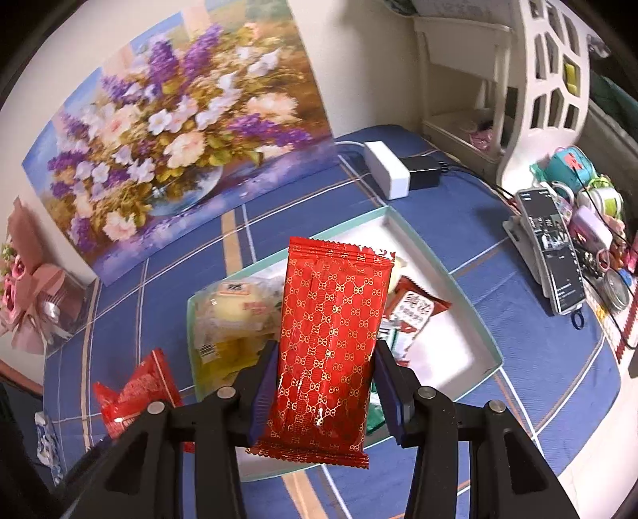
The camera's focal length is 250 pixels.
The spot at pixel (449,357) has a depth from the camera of 0.21m.
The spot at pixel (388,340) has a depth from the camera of 0.18m.
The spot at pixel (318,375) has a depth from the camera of 0.11m.
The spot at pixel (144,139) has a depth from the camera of 0.27m.
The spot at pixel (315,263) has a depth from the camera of 0.13m.
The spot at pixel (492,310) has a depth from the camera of 0.22m.
